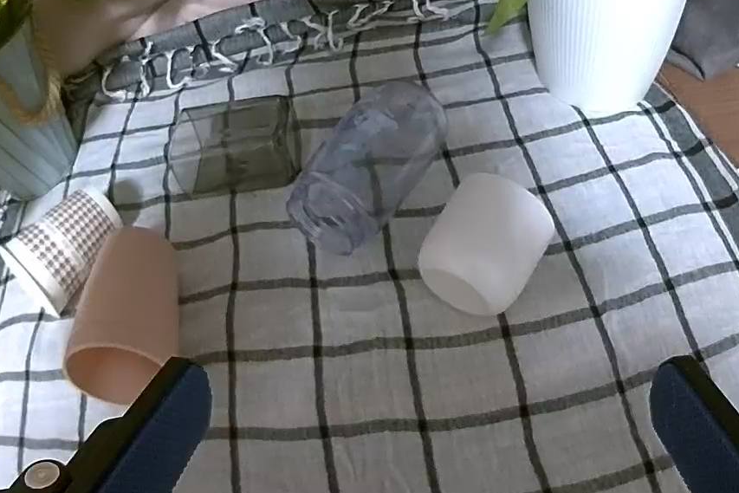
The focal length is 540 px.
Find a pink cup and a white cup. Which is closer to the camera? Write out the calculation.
Pink cup: at (124, 314), depth ≈ 26.7 cm
White cup: at (488, 241), depth ≈ 29.3 cm
Comparison: 26.7 < 29.3
Answer: pink cup
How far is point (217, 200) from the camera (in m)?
0.40
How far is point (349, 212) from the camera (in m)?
0.33
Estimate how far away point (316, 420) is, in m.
0.29
